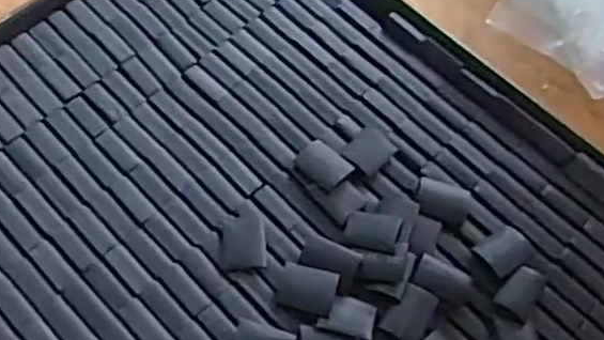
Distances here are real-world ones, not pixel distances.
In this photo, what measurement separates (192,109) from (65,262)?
12.8cm

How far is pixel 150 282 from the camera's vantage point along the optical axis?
1.372ft

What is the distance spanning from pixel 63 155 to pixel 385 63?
0.745 feet

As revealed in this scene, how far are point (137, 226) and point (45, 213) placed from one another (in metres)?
0.055

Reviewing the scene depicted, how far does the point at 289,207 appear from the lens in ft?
1.483

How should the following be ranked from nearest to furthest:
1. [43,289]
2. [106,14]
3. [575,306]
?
1. [43,289]
2. [575,306]
3. [106,14]

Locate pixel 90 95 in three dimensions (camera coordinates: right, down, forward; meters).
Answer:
(-0.137, -0.048, 0.468)

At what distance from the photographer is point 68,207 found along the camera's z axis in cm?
43.1

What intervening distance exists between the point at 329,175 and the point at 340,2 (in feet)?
0.489

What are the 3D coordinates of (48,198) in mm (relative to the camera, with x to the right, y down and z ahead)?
(-152, 17, 432)

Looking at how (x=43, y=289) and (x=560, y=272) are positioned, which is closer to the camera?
(x=43, y=289)

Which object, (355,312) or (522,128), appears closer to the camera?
(355,312)

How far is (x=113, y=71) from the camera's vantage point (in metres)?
0.478

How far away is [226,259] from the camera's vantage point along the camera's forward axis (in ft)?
1.415

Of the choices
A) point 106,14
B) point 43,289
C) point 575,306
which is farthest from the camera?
point 106,14

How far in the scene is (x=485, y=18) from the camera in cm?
56.8

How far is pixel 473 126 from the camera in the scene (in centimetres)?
50.1

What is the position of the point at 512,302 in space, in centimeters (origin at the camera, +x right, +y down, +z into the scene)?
(12.0, 7.5, 43.9)

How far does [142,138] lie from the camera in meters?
0.461

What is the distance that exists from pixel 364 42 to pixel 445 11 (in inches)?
3.32

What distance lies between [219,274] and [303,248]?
51 millimetres

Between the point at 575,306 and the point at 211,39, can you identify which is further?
the point at 211,39

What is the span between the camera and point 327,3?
0.537 meters
